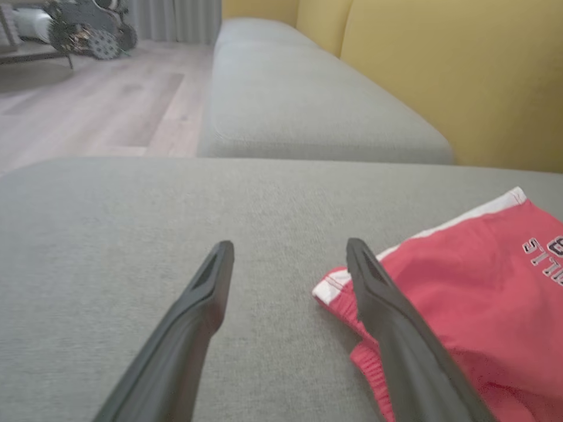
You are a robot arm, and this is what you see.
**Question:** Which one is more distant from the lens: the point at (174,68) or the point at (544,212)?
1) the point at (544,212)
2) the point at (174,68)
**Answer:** 2) the point at (174,68)

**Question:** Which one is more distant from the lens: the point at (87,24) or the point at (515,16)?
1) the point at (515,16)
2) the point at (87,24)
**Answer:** 2) the point at (87,24)

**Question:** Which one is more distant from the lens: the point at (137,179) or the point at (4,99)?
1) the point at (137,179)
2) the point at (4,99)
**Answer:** 2) the point at (4,99)

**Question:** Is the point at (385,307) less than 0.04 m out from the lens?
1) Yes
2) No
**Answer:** 2) No

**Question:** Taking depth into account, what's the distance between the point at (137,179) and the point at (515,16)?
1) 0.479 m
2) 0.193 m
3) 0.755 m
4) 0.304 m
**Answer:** 3) 0.755 m

